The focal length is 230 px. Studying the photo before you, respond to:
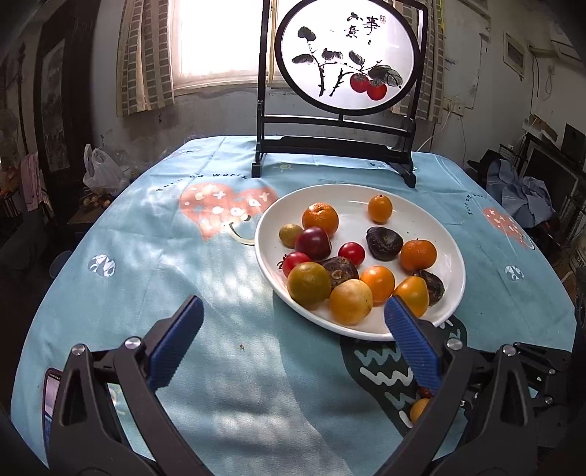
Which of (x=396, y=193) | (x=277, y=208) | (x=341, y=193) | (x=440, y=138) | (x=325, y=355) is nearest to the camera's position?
(x=325, y=355)

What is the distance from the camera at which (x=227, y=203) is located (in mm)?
331

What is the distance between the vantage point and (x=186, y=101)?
2.949 ft

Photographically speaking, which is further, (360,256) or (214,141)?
(214,141)

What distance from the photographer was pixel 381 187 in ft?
1.356

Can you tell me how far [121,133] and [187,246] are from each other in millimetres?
1256

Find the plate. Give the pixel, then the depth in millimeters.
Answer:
[451,256], 234 millimeters

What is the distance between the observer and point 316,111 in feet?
3.168

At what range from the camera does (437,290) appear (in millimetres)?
191

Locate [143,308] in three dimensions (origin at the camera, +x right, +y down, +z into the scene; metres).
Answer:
(-0.152, 0.077, 0.182)

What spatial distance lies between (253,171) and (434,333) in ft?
1.346

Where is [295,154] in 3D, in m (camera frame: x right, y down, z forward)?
(0.006, -0.190, 0.526)

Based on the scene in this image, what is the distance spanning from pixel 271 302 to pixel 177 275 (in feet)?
0.358

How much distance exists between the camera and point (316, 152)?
1.550 feet

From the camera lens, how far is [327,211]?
0.268m

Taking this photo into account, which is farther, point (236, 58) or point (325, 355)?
point (236, 58)

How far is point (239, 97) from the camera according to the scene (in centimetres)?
92.0

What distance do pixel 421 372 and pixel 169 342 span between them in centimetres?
9.9
